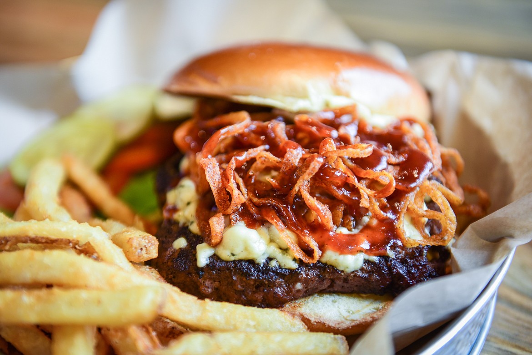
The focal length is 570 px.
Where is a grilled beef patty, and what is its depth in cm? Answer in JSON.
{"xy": [278, 278], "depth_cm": 21.6}
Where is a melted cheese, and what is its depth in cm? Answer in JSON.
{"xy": [260, 236], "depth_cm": 21.7}
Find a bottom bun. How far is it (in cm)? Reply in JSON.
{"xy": [339, 311], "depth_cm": 22.1}
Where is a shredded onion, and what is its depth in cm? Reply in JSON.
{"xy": [321, 176], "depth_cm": 22.2}
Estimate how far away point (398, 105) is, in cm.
28.9
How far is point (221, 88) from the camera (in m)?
0.276
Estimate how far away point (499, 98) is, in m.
0.298
